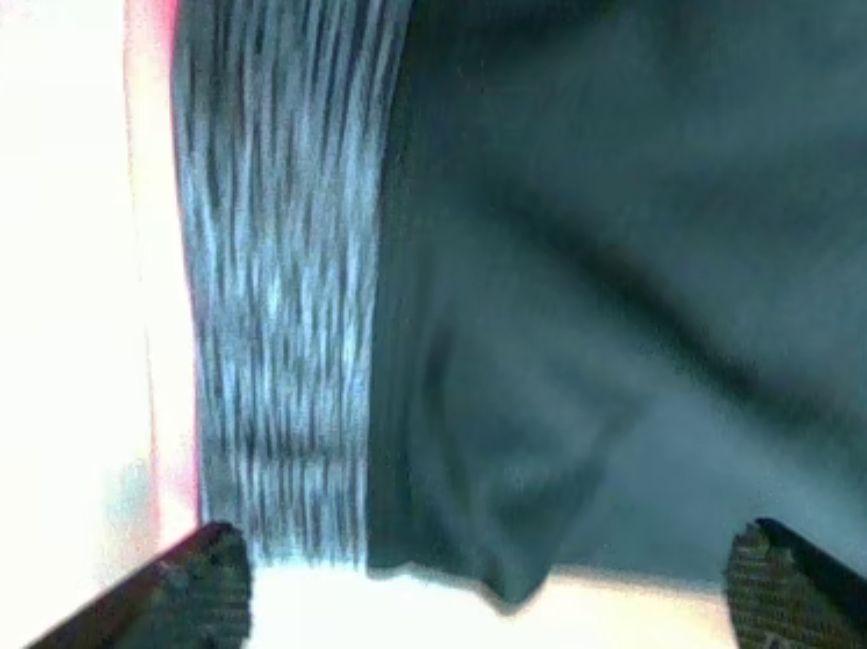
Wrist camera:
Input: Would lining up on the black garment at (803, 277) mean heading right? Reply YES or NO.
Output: YES
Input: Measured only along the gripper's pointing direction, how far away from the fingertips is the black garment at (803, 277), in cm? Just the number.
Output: 9.4
